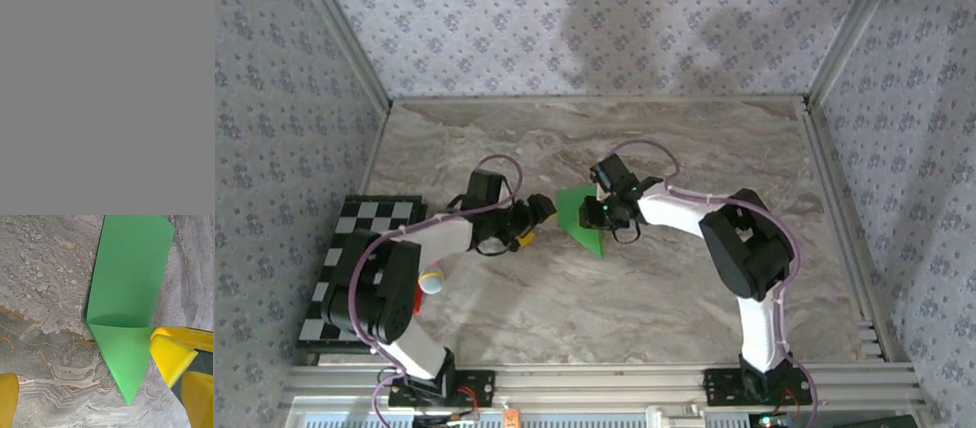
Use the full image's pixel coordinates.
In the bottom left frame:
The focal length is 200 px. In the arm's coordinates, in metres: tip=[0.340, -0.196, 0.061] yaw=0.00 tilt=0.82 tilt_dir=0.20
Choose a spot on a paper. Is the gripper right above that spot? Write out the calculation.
Paper: at (128, 290)
Going straight down, the gripper lands at: (46, 350)
Offset right in the picture ≈ 0.083 m
Offset up in the picture ≈ 0.027 m
Picture right, in the arm's axes = (cos(yaw), sin(yaw)) = (cos(0.00), sin(0.00)) = (1.000, 0.000)
Picture up, in the arm's axes = (-sin(yaw), cos(yaw)) = (0.000, 1.000)
Move = offset right × picture right + offset up × picture up = 0.083 × (1.000, 0.000) + 0.027 × (0.000, 1.000) = (0.083, 0.027) m
Goal = tip + move = (0.340, -0.196) + (0.083, 0.027) = (0.423, -0.169) m
Distance to move = √(0.083² + 0.027²) = 0.087 m
Lined up (within 0.02 m)? 0.087 ≥ 0.02, so no
